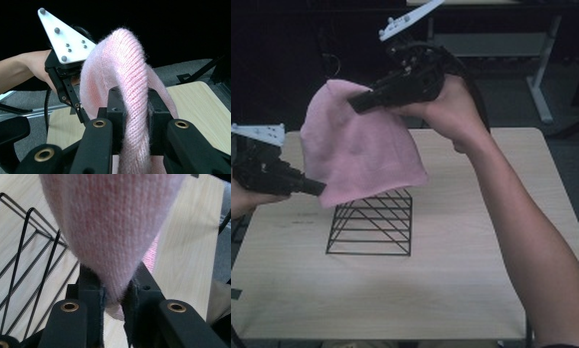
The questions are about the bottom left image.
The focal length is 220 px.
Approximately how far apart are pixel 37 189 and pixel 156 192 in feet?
1.397

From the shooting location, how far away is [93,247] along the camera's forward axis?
7.9 cm

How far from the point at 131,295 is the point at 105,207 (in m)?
0.036

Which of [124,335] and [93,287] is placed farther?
[124,335]

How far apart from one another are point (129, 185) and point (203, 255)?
42.9 centimetres

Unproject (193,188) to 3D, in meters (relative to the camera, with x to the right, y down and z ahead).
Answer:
(0.192, -0.179, 0.559)

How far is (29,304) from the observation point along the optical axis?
31.6 centimetres

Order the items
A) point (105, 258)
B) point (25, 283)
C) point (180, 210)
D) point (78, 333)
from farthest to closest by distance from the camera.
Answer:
point (180, 210), point (25, 283), point (105, 258), point (78, 333)

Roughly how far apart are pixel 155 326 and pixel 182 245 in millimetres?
397

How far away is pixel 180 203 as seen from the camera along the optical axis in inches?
20.41

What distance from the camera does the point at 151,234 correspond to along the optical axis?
7.7cm

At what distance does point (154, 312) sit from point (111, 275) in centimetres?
2.1

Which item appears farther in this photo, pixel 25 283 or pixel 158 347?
pixel 25 283

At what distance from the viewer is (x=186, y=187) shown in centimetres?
55.4

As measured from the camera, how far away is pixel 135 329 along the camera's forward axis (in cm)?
8.3

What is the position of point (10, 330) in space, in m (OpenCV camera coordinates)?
(-0.149, 0.098, 0.291)

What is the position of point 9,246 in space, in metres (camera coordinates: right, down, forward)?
(-0.182, -0.025, 0.353)

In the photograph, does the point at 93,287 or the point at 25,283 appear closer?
the point at 93,287

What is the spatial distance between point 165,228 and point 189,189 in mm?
158

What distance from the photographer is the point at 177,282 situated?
0.407 metres

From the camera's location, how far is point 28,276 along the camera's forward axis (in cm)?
33.7

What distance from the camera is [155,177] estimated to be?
0.202ft

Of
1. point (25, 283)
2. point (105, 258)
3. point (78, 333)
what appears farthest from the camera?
point (25, 283)
